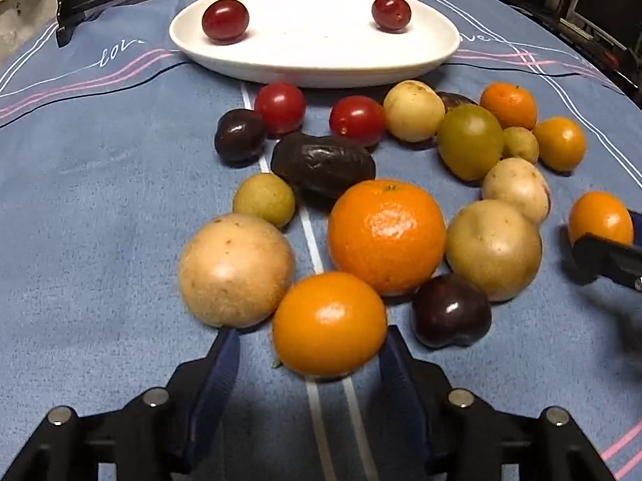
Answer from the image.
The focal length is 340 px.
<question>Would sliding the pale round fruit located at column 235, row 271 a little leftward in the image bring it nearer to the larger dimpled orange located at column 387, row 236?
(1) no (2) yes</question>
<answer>(1) no</answer>
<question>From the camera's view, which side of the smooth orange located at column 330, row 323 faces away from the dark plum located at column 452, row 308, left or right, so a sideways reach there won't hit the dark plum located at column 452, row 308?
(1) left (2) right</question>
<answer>(1) left</answer>
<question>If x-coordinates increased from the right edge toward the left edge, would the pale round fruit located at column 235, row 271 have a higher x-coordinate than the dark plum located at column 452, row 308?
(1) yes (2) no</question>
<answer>(1) yes</answer>
